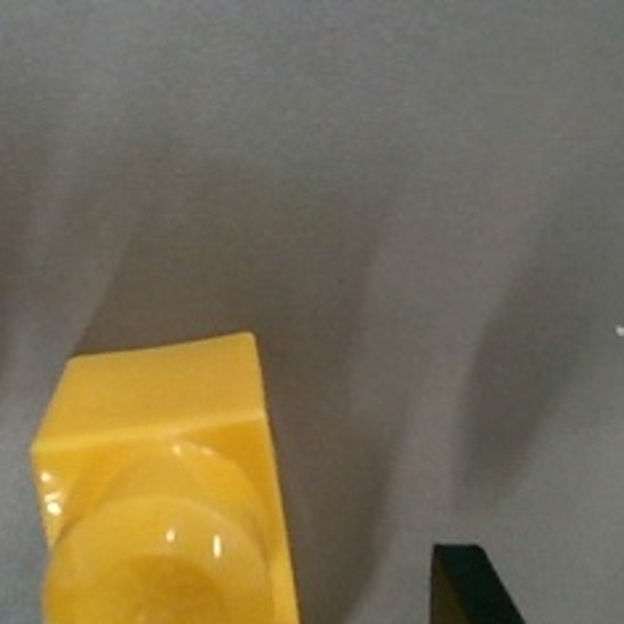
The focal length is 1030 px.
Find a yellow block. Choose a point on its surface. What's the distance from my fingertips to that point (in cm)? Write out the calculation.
Where the fingertips would meet: at (134, 570), depth: about 16.4 cm
Yellow block: at (170, 583), depth: about 11.6 cm
Ahead = object depth - fingertip depth = 11.6 - 16.4 = -4.8 cm
Right of the fingertips: about 0.7 cm
Down from the fingertips: about -1.7 cm
Total distance = sqrt(ahead^2 + right^2 + down^2) = sqrt((-4.8)^2 + 0.7^2 + (-1.7)^2) = 5.1 cm
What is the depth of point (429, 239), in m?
0.162
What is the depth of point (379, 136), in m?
0.160
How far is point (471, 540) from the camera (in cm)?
16.8
